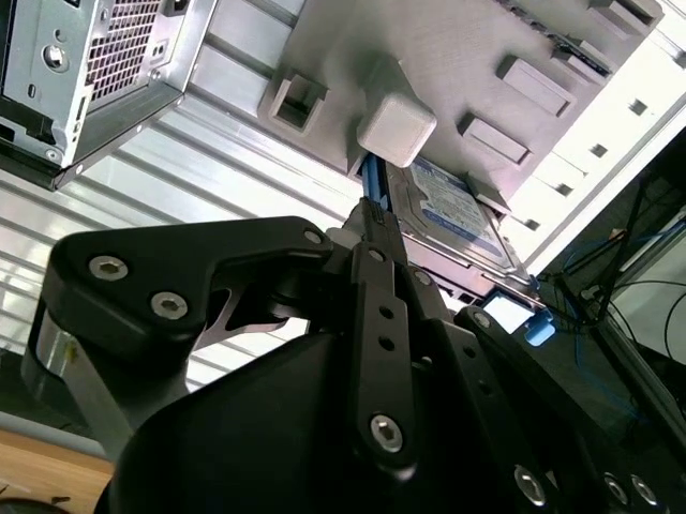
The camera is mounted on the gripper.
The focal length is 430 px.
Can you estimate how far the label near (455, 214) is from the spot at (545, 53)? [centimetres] About 14.0 centimetres.
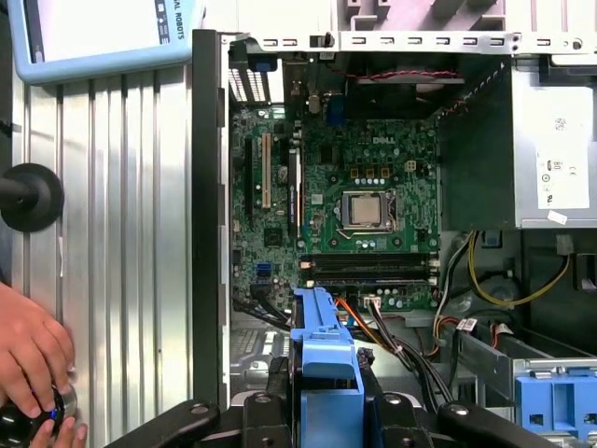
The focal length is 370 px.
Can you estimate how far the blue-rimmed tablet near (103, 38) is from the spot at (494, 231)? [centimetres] About 51.8 centimetres.
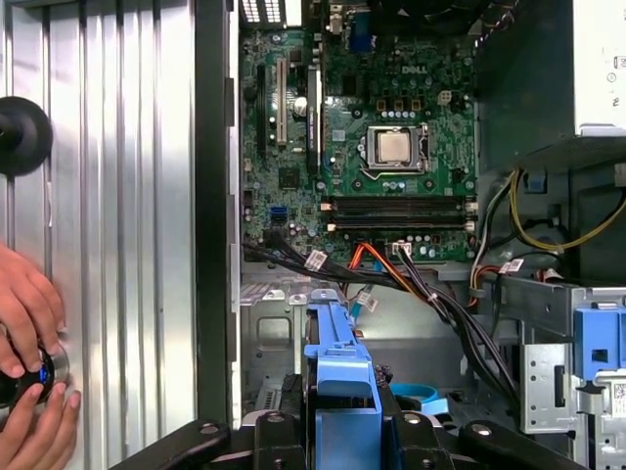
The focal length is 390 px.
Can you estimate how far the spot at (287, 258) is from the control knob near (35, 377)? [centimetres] About 28.2 centimetres.
